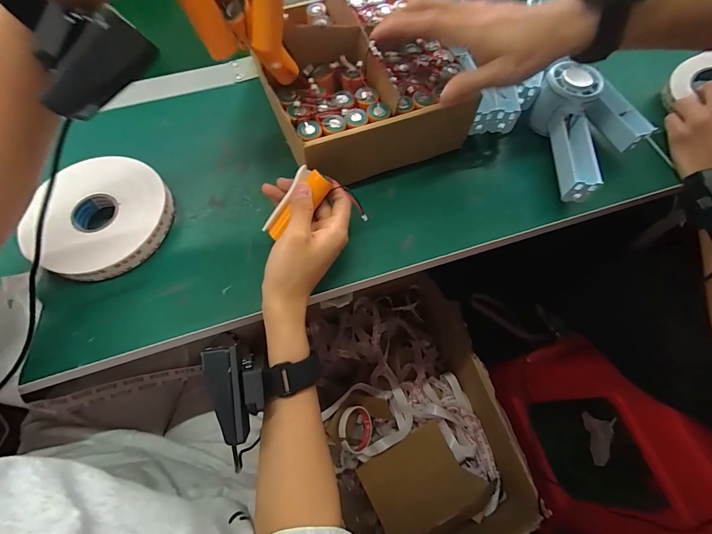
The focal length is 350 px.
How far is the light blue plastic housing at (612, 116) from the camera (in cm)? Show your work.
Opposite edges: (549, 68), (631, 148)
True span ≈ 12.3 cm
Apparent span = sqrt((631 - 549)^2 + (148 - 68)^2) = 115 px
Distance = focal length * true span / apparent span = 350 * 12.3 / 115 = 37.4 cm
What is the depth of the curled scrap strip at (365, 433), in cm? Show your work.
Opposite edges: (354, 405), (354, 453)
True span ≈ 9.7 cm
Apparent span = 453 - 405 = 48 px
Distance = focal length * true span / apparent span = 350 * 9.7 / 48 = 70.7 cm
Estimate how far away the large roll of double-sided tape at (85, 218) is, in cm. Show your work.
Opposite edges: (21, 218), (173, 218)
True span ≈ 14.8 cm
Apparent span = 173 - 21 = 152 px
Distance = focal length * true span / apparent span = 350 * 14.8 / 152 = 34.1 cm
